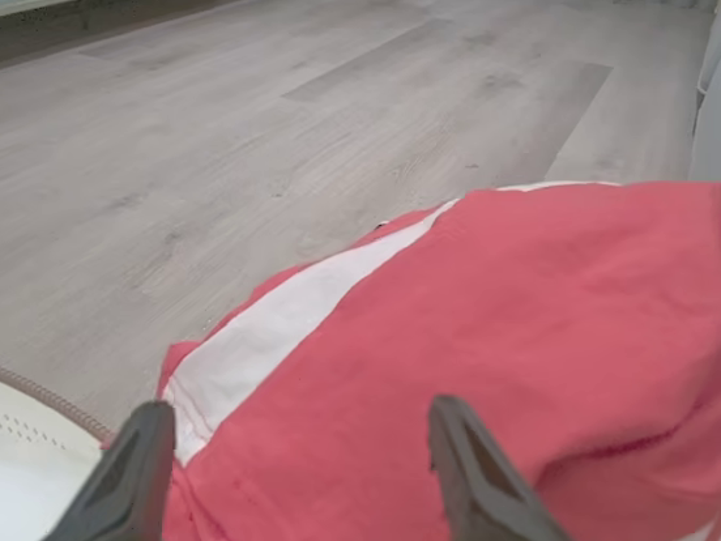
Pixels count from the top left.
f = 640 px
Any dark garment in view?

no

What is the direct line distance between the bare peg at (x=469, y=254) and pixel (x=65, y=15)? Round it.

not in this picture

Point to the crumpled red-and-white garment.

(x=572, y=387)

